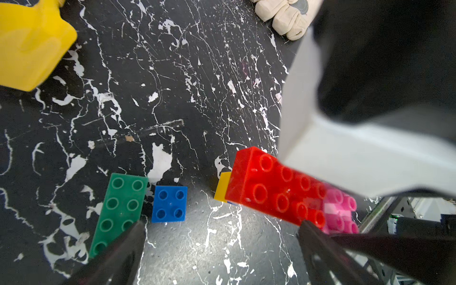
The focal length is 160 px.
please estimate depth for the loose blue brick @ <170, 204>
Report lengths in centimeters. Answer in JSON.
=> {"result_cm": 15.6}
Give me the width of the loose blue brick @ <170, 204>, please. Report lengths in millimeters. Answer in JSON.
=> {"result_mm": 31}
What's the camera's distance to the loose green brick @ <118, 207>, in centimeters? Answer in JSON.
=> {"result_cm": 13.9}
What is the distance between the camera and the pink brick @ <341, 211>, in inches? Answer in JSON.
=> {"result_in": 4.2}
